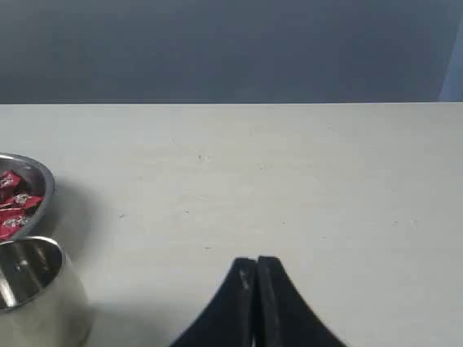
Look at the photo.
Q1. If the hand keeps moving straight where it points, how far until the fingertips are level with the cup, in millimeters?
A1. 103

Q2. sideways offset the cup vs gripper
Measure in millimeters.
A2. left by 134

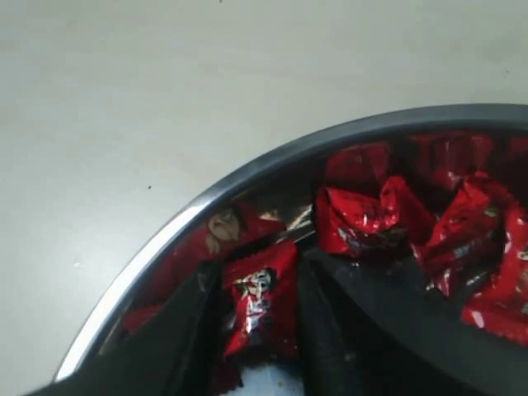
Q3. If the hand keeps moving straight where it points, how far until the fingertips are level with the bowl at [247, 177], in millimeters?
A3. 27

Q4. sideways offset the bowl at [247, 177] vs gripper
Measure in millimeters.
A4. left by 4

